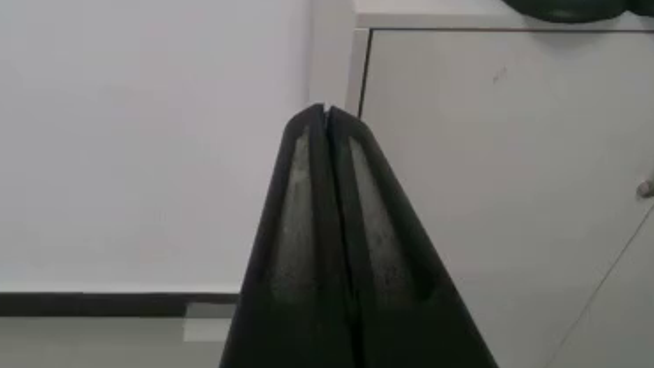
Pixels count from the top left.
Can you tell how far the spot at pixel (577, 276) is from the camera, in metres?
0.465 metres.
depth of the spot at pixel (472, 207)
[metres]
0.393 metres.
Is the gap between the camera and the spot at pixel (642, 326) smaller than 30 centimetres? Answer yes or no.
No.
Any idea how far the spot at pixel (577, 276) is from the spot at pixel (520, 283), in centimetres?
4.3 centimetres.
